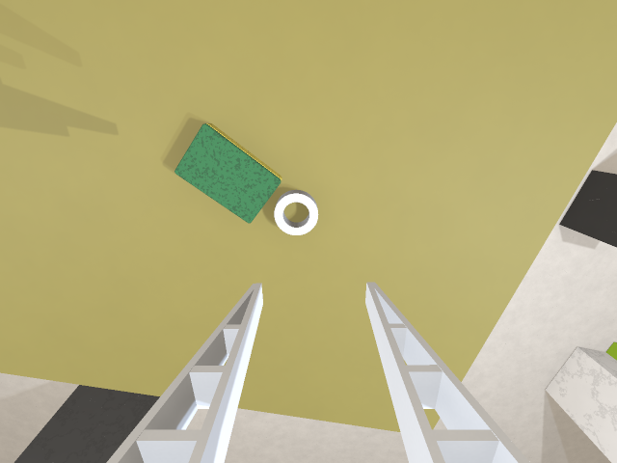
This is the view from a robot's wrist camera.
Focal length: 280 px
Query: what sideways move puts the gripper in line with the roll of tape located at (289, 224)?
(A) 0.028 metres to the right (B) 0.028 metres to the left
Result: (B) 0.028 metres to the left
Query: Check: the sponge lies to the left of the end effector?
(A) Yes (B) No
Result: (A) Yes
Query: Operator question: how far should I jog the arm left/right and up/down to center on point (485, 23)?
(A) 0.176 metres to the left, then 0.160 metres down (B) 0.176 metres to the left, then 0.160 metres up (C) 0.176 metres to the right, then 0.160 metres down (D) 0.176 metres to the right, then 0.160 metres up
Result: (D) 0.176 metres to the right, then 0.160 metres up
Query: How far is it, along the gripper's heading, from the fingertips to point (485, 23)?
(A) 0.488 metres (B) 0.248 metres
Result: (B) 0.248 metres
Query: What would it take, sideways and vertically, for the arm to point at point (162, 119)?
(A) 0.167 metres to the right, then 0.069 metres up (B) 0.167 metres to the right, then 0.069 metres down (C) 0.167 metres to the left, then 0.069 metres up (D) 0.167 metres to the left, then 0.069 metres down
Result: (C) 0.167 metres to the left, then 0.069 metres up
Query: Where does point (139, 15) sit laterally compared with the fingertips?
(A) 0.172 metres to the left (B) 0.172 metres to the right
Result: (A) 0.172 metres to the left
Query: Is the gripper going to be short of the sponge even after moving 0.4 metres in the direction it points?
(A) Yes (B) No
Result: (B) No
